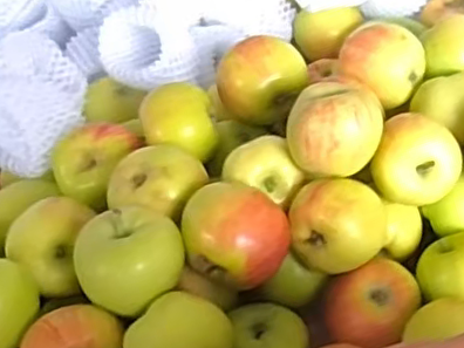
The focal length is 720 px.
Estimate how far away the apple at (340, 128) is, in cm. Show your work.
Endpoints: (331, 78), (331, 178)
Actual span: about 6.3 cm
Apparent span = 178 - 78 = 100 px
Distance from the camera = focal length * actual span / apparent span = 720 * 6.3 / 100 = 45.4 cm
